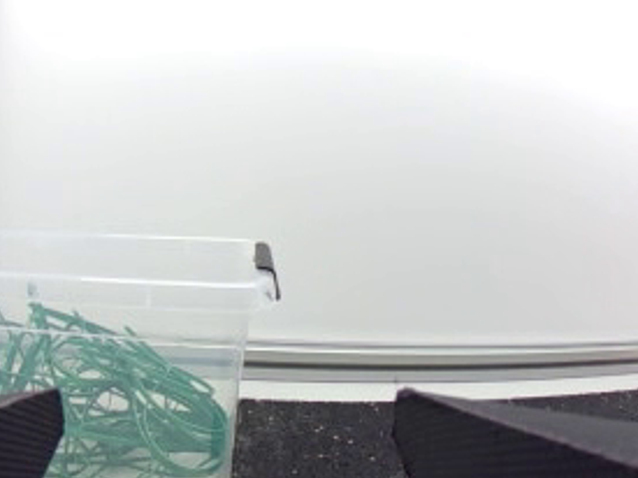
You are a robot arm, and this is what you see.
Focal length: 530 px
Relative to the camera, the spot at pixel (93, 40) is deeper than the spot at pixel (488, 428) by 499 mm.
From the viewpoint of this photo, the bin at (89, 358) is 298 mm away.
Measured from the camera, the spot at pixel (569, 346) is 672 mm away.
